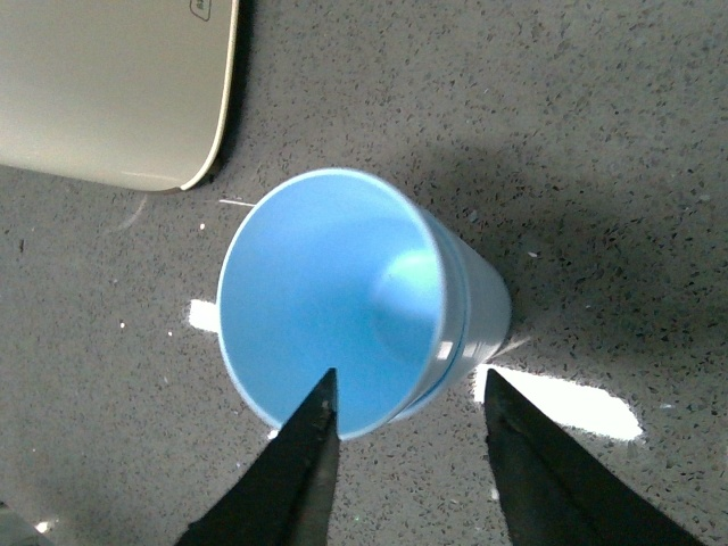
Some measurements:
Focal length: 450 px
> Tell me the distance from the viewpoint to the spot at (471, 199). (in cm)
21.7cm
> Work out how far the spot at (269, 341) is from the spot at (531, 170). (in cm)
13.6cm
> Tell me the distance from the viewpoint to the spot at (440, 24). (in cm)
22.4cm
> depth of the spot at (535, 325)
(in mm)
201mm
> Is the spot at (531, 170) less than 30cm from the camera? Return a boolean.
True
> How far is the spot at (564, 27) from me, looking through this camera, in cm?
19.4cm
